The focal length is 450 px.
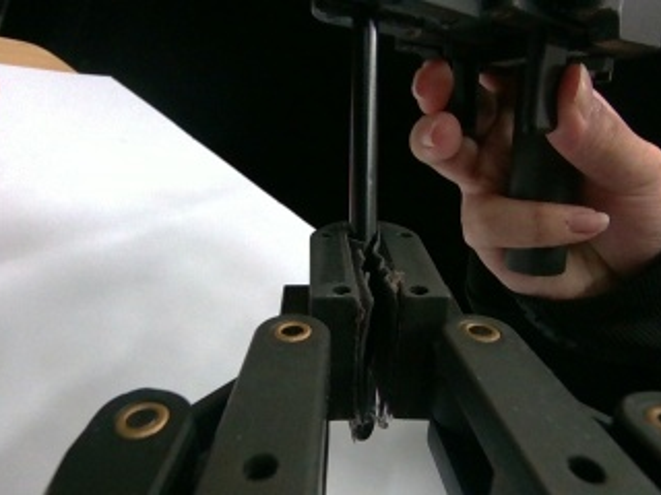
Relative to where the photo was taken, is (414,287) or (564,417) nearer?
(564,417)

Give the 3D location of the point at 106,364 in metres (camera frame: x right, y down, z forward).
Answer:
(-0.108, 0.056, 0.211)

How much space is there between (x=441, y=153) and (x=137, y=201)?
9.86 inches

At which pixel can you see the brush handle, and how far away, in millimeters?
[364,135], 101 millimeters

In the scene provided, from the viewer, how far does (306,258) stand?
17.78 inches

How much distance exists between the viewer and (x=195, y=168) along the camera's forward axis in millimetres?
460

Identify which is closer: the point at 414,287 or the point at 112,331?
the point at 414,287

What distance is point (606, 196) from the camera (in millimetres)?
183

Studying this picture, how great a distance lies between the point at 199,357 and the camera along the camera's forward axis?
0.252 m

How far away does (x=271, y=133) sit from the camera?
819mm

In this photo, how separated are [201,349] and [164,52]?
0.857 meters

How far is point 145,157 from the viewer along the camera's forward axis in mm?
413

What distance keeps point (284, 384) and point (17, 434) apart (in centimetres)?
16.0

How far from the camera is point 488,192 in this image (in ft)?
0.648

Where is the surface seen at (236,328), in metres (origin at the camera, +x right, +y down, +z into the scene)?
(-0.062, 0.054, 0.294)

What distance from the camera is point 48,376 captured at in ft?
0.619

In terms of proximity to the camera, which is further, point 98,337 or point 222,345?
point 222,345
